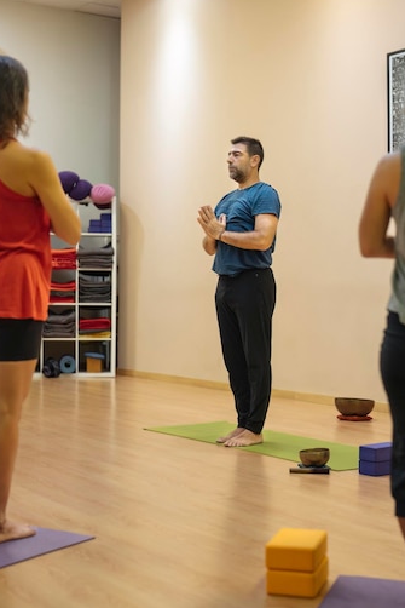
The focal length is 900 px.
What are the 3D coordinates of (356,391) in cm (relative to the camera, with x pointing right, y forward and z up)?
(99, 587, -57)

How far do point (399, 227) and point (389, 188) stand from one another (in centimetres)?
9

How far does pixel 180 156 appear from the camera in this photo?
24.3 feet

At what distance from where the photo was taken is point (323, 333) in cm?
612

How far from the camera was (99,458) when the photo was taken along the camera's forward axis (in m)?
3.89

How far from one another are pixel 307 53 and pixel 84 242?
3.04 metres

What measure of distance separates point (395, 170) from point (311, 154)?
437cm

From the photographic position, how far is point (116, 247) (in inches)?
320

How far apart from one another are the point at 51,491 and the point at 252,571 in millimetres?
1121

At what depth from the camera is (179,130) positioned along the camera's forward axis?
745 centimetres

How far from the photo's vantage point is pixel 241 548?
2.55 meters

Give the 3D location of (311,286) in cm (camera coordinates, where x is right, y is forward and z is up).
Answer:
(75, 621, 12)

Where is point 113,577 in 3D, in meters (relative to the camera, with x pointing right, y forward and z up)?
(-0.23, 2.28, -0.69)

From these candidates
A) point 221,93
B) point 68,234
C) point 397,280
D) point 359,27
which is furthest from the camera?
point 221,93

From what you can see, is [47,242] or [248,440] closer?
[47,242]

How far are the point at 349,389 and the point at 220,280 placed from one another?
201cm

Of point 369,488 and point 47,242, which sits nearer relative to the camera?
point 47,242

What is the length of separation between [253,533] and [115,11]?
22.2 ft

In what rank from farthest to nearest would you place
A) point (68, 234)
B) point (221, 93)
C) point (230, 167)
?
point (221, 93) → point (230, 167) → point (68, 234)

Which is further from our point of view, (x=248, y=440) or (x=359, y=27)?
(x=359, y=27)

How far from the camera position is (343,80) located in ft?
19.5

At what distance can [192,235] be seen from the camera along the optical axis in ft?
24.0

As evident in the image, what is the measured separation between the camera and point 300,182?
627cm
